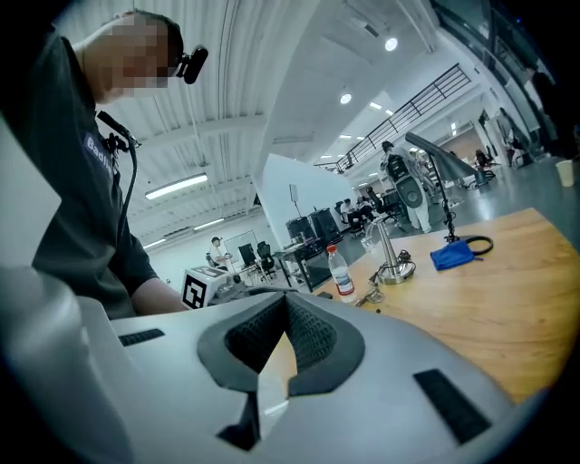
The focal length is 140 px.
Prompt: distance camera the point at x=246, y=139
Measure in feet.
Response: approx. 7.0 feet

Prompt: Depth ordering question: the point at x=265, y=162 in front of the point at x=381, y=116 relative to the camera? Answer yes or no.
Response: yes

Prompt: depth of the point at x=325, y=173 relative to the point at x=345, y=316, how much more
Measure in feet.
Response: approx. 13.4 feet

Prompt: Say the depth of the point at x=212, y=170. Measure in feet.
Response: approx. 8.4 feet

